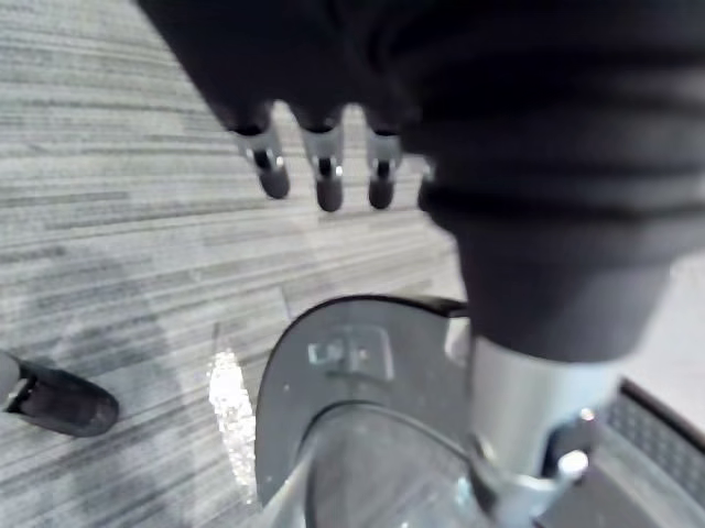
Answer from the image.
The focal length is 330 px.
- What depth does the camera see the spot at [20, 105] at? Measure in cm. Reply in plain English.
- The spot at [20, 105] sits about 44.4 cm away.
- distance from camera to the spot at [349, 91]? Measure in cm. Reply in plain English.
- Roughly 7.7 cm from the viewpoint.
- i need the depth for the spot at [399, 136]
Measure in cm. Reply in plain English.
- The camera is 6.5 cm from the spot at [399, 136].
- How far is it from the spot at [322, 365] over to the spot at [20, 105]? Measure in cm. Reply in plain English.
- Somewhere around 56.0 cm.
- Could you figure out which of the spot at [26, 100] and the spot at [322, 365] is farther away? Reply in plain English.
- The spot at [26, 100], I'd say.
- The spot at [191, 33] or the spot at [73, 414]: which one is nearer the camera? Reply in plain English.
- The spot at [191, 33].
